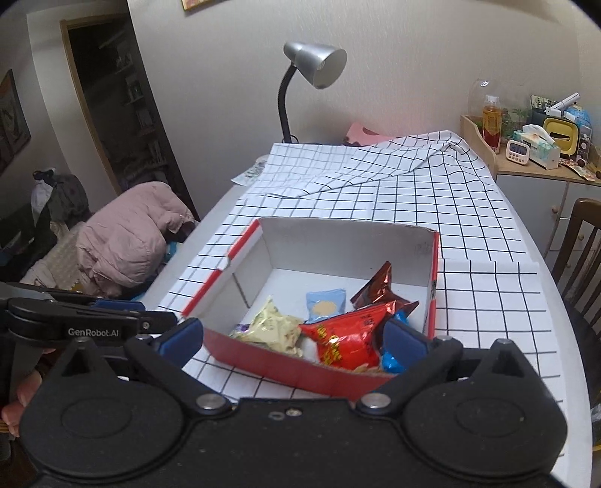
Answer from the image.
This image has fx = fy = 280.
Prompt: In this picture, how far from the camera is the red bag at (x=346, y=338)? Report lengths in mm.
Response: Around 286 millimeters

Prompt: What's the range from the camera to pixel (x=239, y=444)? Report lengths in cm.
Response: Around 4.4 centimeters

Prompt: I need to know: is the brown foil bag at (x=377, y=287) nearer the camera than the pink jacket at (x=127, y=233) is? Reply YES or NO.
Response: YES

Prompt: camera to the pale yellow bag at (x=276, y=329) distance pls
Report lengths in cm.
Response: Around 32.7 centimeters

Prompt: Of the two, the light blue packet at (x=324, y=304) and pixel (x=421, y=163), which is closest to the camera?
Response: The light blue packet at (x=324, y=304)

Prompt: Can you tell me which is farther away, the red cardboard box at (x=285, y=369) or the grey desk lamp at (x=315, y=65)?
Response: The grey desk lamp

